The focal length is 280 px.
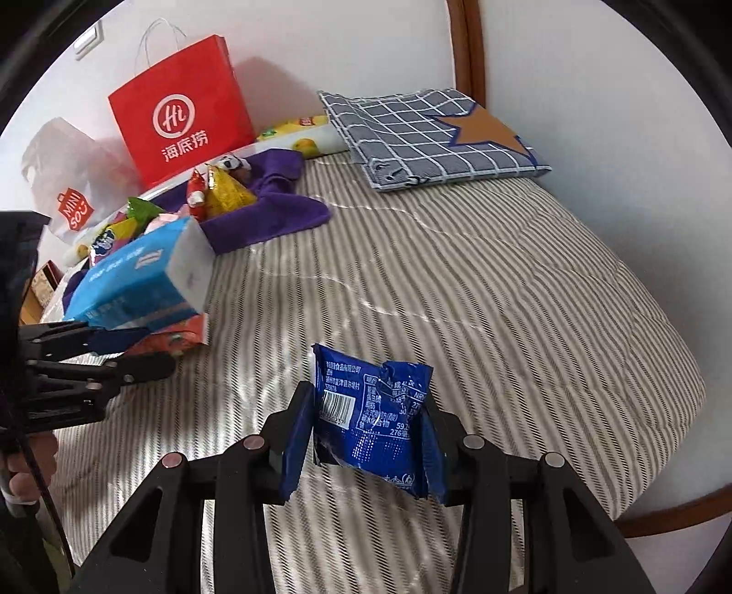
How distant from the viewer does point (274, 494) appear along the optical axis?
2.50 inches

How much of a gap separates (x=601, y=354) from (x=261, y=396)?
220 millimetres

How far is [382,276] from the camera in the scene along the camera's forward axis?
7.95 inches

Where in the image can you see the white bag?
(60, 182)

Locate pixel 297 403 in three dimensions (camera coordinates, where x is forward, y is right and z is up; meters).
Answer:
(0.098, -0.023, -0.032)

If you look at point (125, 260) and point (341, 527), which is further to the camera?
point (125, 260)

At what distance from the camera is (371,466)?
0.280 ft

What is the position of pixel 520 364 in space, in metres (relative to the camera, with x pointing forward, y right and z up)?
(0.144, 0.092, -0.027)

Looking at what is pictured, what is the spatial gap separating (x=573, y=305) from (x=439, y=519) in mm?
169

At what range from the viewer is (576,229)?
223mm

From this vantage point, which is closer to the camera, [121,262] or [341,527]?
[341,527]

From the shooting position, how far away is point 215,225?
22.8cm

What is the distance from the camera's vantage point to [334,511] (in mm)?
109

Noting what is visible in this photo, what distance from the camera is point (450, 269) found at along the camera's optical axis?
19.8 centimetres

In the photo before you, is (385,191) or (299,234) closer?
(299,234)

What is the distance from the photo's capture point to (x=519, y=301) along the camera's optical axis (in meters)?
0.172

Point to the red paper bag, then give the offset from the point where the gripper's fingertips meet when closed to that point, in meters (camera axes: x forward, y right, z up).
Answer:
(183, 119), offset (0.181, -0.299, 0.369)

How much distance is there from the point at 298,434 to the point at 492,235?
0.731 ft

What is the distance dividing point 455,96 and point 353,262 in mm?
422

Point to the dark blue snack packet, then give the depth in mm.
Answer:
(373, 411), 93 mm
